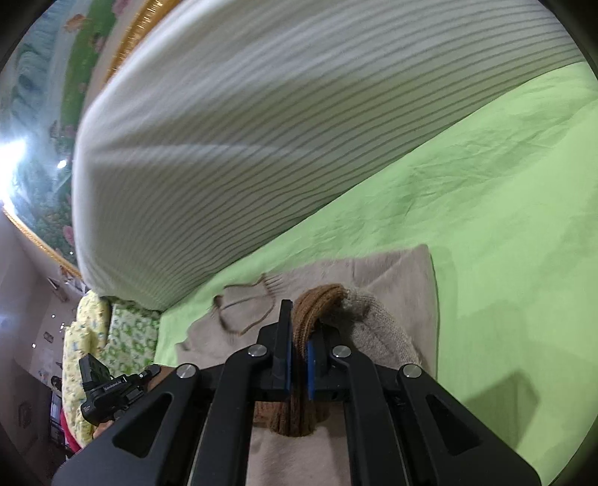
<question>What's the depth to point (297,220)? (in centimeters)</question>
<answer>Roughly 27 centimeters from the viewpoint.</answer>
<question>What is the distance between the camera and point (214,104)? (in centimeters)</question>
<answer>Somewhere near 17 centimeters.</answer>
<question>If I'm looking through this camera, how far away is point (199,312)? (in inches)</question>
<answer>Roughly 15 inches from the viewpoint.</answer>
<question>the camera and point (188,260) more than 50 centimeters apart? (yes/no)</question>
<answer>No.</answer>
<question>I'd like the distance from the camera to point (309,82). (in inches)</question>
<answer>Depth: 6 inches.</answer>
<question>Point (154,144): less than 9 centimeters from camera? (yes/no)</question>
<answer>No.</answer>
